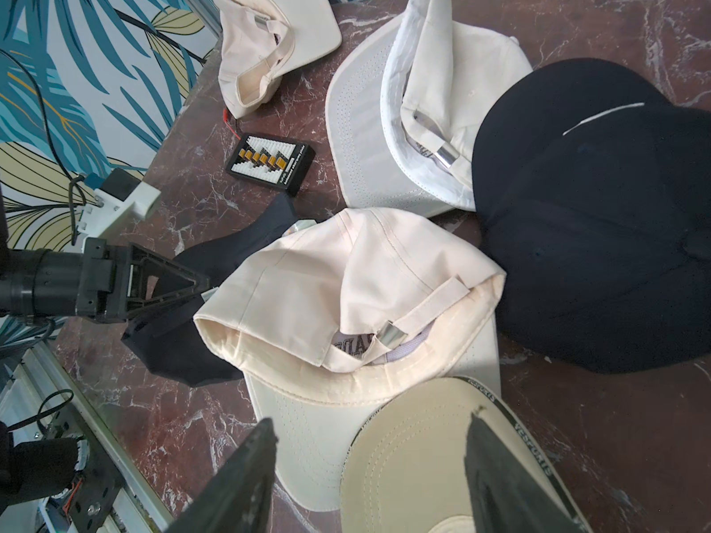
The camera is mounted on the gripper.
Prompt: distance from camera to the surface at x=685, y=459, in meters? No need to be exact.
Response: The depth is 0.18 meters.

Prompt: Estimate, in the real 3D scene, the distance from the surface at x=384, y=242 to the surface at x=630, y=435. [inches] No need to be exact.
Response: roughly 8 inches

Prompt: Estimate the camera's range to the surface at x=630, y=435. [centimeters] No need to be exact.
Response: It's 20 centimeters away.

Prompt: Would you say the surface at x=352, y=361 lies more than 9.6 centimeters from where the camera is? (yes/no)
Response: yes

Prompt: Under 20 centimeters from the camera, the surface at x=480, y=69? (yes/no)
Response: no

